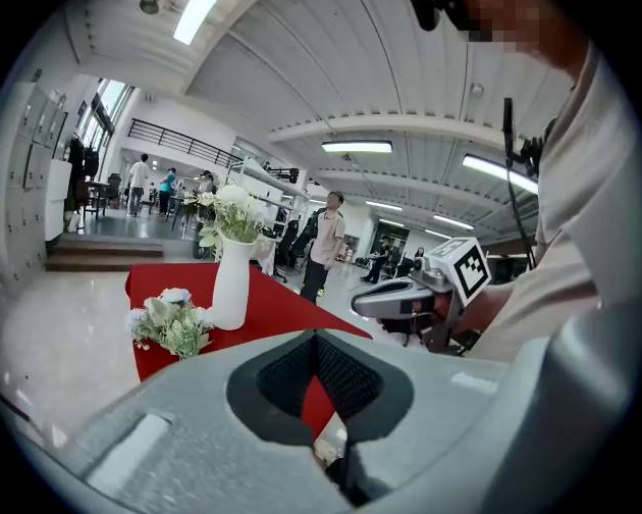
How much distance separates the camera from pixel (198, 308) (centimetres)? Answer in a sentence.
The estimated depth of pixel (198, 308) from the camera is 29.8 cm.

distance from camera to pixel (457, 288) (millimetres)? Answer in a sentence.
Pixel (457, 288) appears at a camera distance of 154 mm.

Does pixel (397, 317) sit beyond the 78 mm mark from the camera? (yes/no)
yes

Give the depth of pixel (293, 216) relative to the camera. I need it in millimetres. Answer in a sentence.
Looking through the camera, pixel (293, 216) is about 4183 mm away.

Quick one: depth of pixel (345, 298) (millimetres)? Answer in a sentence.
From the lens, pixel (345, 298) is about 2964 mm away.

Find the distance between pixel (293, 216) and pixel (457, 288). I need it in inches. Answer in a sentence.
The straight-line distance between pixel (293, 216) and pixel (457, 288) is 169.1 in.

